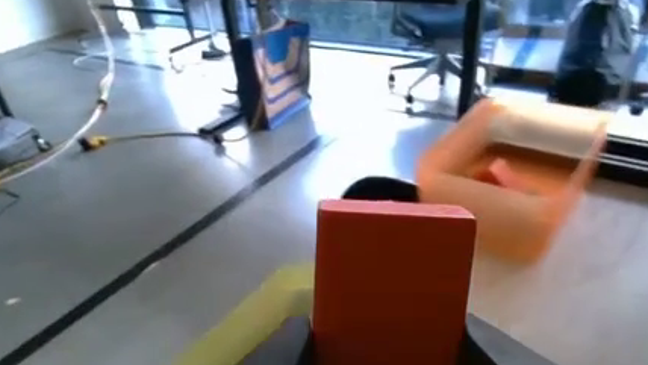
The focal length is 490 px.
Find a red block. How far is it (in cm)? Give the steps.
Location: (391, 341)
Edge pixels: (314, 340), (457, 352)
Apparent span = √((457 − 314)² + (352 − 340)²) = 144 px
Actual span ≈ 2.7 cm
Distance = focal length × actual span / apparent span = 490 × 2.7 / 144 = 9.2 cm
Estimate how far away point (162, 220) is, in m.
2.11
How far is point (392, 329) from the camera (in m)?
0.09
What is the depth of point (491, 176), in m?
0.47
